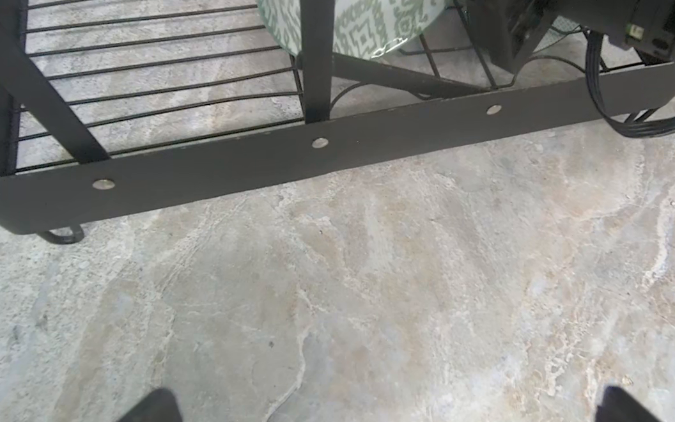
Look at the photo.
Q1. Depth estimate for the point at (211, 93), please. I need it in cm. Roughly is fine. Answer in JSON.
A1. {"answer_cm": 28}

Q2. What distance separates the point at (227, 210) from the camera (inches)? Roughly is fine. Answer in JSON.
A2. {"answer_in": 10}

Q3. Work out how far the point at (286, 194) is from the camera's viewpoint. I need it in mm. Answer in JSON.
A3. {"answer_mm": 264}

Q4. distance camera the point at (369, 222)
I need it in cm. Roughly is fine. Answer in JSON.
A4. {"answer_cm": 26}

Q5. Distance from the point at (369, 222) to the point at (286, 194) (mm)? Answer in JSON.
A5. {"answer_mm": 52}

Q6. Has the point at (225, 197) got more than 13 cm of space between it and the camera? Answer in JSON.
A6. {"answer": true}

